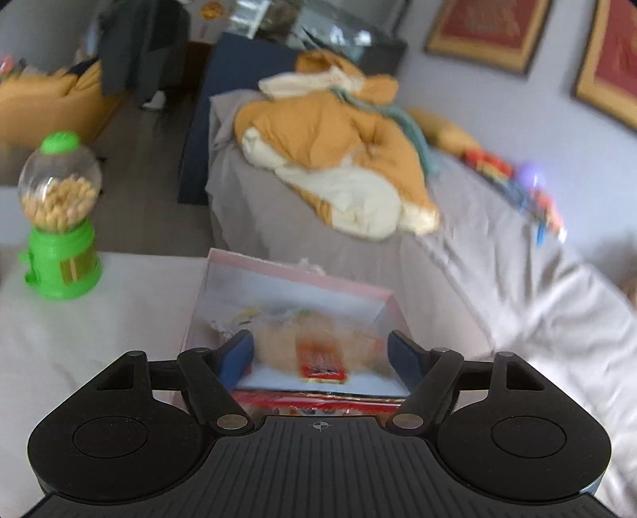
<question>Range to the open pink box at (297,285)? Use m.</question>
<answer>Roughly 0.284 m.</answer>
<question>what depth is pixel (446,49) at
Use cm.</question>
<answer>Roughly 113.0 cm.</answer>
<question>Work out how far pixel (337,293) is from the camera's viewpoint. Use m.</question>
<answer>Roughly 0.298 m.</answer>
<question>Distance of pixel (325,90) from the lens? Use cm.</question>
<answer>Roughly 89.5 cm.</answer>
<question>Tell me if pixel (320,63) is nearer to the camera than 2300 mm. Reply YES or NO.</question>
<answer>YES.</answer>
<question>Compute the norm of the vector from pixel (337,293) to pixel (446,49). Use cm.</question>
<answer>Roughly 152.8 cm.</answer>
